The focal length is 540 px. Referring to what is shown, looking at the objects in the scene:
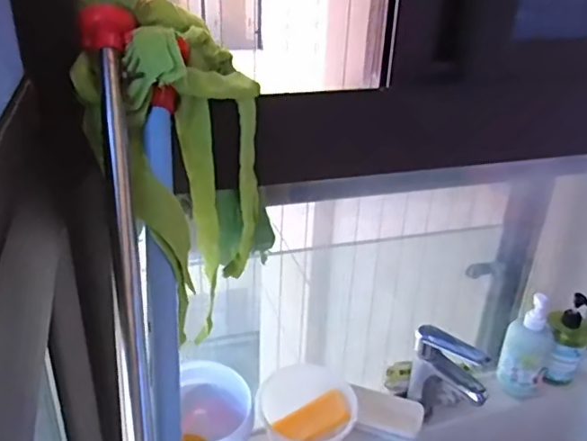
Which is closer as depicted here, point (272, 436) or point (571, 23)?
point (272, 436)

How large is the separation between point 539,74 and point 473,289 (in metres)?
0.500

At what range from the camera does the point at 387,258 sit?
1.040 meters

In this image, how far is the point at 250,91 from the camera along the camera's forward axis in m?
0.596

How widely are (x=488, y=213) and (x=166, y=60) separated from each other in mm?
765

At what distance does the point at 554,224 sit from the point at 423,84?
1.607 ft

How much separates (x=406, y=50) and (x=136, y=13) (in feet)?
1.257

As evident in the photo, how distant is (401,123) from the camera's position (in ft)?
2.815

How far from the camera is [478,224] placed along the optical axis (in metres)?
1.077

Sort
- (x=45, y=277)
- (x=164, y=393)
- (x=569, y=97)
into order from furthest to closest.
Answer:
(x=569, y=97) → (x=45, y=277) → (x=164, y=393)

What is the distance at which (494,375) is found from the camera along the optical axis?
99.9cm

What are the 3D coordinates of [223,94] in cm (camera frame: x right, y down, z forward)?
(-7.4, -13.3, 57.1)

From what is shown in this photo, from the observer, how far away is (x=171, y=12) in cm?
56.0

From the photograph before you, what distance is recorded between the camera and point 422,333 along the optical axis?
864 millimetres

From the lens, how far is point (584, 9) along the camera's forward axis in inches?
49.39

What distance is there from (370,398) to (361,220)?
12.10 inches

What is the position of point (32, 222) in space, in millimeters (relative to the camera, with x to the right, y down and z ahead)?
(-270, 2, 551)

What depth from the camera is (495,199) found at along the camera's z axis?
104.7 cm

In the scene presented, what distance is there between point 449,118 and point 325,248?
0.319 metres

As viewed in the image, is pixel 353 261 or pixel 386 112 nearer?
pixel 386 112

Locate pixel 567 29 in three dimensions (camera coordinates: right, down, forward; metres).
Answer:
(0.656, -0.458, 1.320)

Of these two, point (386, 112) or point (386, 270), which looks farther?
point (386, 270)

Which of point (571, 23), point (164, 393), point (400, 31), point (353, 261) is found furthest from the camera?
point (571, 23)
